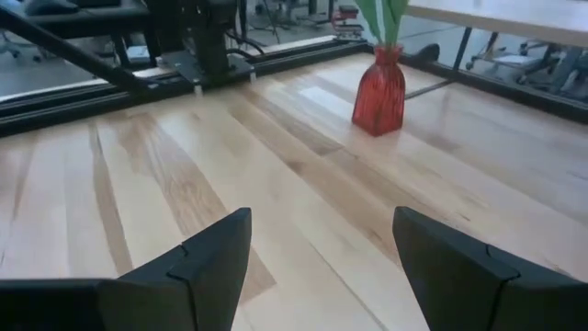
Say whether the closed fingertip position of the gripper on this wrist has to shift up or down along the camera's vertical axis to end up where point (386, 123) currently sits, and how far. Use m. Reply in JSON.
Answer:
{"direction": "up", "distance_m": 0.076}

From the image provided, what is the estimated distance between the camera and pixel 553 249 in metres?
0.25

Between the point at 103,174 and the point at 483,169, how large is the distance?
17.14 inches

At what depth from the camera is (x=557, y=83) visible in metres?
2.45

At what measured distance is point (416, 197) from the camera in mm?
302

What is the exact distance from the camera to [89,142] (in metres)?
0.40

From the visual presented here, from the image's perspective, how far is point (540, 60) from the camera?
274.9cm

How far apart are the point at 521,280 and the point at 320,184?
0.27 meters

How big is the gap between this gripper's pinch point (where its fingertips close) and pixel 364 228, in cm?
17.3

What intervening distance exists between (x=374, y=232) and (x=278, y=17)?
469.6 cm

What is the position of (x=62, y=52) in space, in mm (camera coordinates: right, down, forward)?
(-314, -153, 397)

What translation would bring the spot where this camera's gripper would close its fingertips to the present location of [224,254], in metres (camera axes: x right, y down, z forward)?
(-0.029, 0.004, -0.033)

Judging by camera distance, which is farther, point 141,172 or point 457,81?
point 457,81

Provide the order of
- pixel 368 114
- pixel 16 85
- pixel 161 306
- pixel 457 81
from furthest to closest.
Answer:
pixel 16 85 → pixel 457 81 → pixel 368 114 → pixel 161 306

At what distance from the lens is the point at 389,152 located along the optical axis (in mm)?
369

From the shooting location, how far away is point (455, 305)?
0.238 feet

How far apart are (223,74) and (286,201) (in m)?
0.33

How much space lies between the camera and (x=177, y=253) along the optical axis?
69mm

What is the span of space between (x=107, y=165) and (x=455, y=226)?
383 millimetres

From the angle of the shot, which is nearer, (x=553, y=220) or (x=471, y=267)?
(x=471, y=267)

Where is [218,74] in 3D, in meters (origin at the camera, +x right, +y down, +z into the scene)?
(-0.138, -0.166, 0.535)

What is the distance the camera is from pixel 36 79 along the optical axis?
8.820 ft

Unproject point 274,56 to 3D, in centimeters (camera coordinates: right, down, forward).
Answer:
(-4.5, -23.7, 64.3)

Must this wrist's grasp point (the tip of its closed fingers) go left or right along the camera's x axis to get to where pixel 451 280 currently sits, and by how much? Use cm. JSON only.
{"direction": "right", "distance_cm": 2.8}

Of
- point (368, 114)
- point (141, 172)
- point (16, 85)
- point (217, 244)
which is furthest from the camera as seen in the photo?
point (16, 85)

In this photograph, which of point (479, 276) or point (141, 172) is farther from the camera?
point (141, 172)

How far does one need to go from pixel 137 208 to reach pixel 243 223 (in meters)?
0.25
